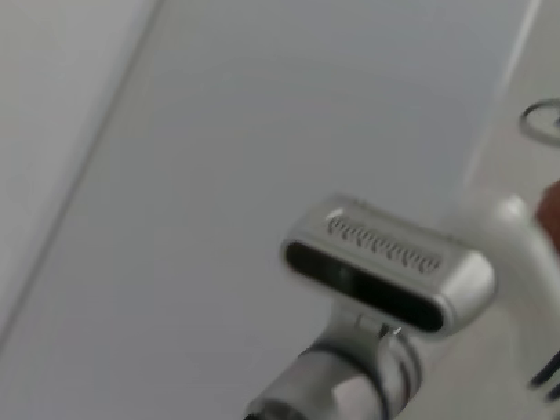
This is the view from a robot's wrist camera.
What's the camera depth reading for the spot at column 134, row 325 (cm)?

Depth: 86.8 centimetres.

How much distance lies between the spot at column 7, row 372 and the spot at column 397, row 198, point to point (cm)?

~44.4 centimetres

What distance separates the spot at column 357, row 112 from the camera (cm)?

Around 89.9 centimetres.

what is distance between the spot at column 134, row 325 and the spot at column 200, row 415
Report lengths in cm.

It's about 11.5 centimetres.

